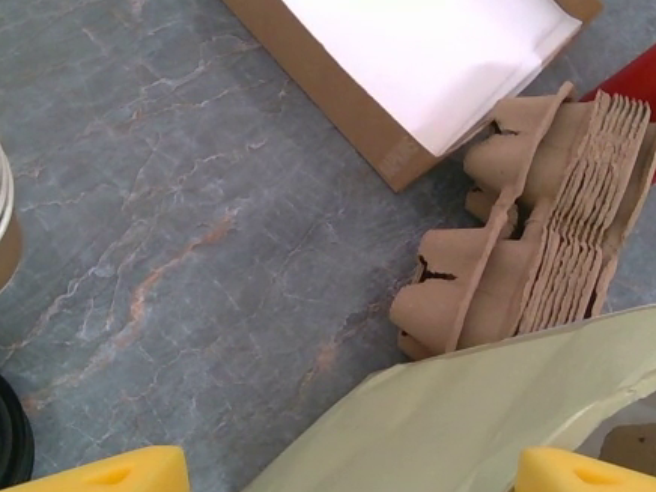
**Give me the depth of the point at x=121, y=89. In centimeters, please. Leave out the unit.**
37.0

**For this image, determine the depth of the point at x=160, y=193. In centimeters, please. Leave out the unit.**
35.9

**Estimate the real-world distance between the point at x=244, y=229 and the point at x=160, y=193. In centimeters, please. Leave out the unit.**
5.5

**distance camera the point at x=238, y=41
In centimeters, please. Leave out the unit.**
40.3

